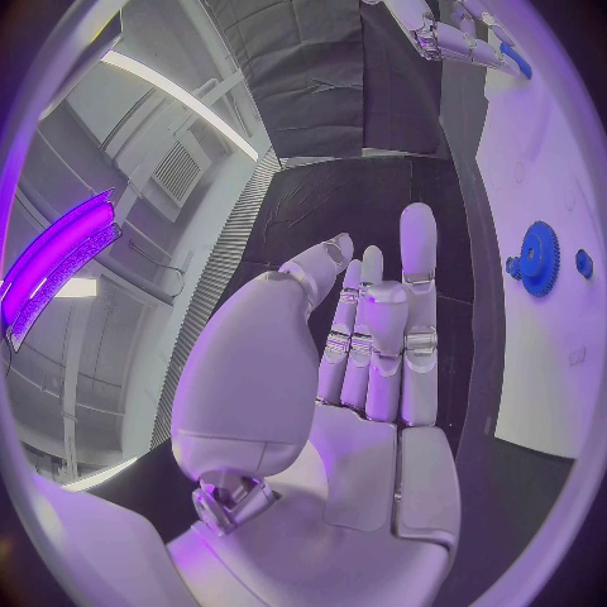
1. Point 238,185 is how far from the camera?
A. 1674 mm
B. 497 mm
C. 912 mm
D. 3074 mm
A
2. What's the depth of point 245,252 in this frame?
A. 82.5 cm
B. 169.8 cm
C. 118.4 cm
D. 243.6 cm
C
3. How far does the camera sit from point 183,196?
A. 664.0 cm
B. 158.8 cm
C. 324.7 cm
B
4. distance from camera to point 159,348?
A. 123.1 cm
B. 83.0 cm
A
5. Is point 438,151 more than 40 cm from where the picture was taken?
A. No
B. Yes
B
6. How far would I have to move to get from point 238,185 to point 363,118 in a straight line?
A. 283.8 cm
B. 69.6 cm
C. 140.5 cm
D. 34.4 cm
C
